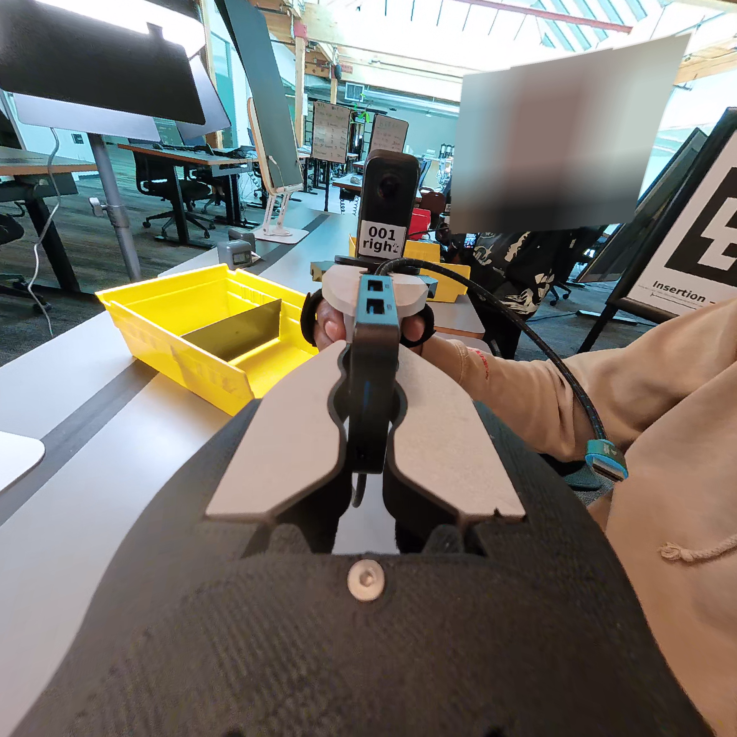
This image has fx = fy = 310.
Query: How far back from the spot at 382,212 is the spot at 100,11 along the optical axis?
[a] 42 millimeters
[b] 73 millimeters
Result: [a] 42 millimeters
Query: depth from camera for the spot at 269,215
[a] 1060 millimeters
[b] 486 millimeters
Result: [a] 1060 millimeters
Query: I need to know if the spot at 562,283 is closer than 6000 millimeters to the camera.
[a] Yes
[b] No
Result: [a] Yes
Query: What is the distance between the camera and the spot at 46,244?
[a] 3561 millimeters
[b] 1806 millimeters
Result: [b] 1806 millimeters
